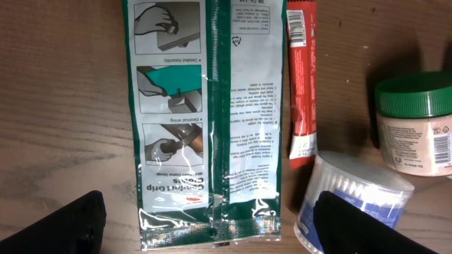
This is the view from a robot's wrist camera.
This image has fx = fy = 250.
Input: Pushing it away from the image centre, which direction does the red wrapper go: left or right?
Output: Right.
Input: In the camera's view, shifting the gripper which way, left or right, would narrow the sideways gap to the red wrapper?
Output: Right.
